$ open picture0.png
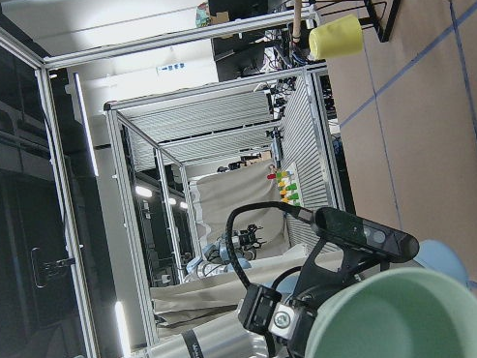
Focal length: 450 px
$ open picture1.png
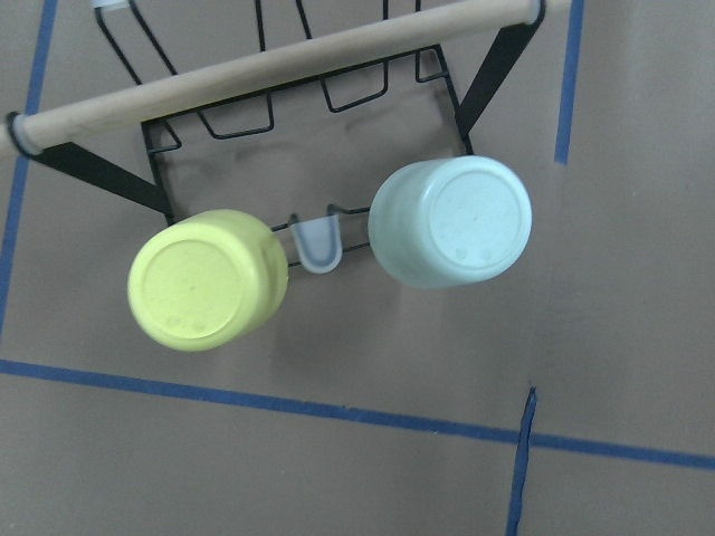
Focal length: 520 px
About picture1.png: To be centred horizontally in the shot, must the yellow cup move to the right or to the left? right
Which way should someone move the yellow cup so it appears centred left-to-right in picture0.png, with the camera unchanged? left
